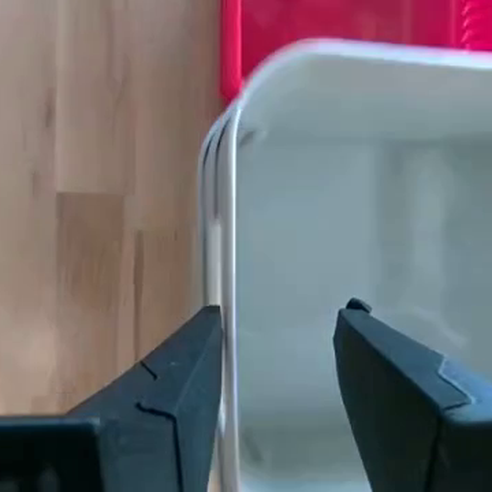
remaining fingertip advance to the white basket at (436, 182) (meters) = 0.19
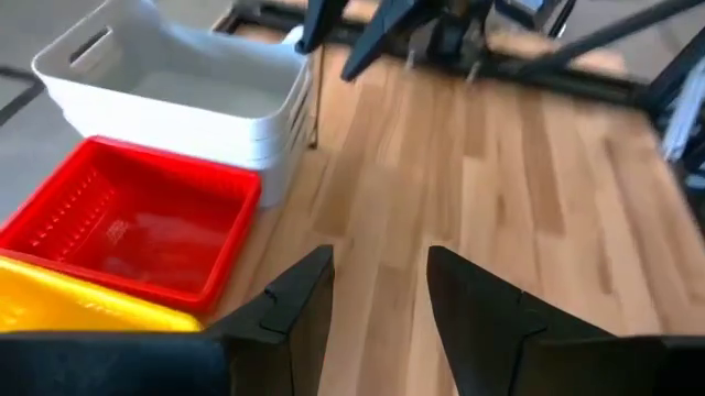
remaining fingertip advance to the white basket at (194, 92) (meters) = 0.35
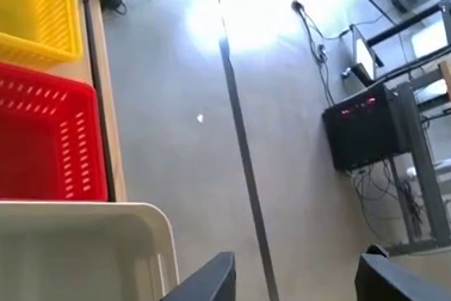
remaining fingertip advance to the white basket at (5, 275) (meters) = 0.19
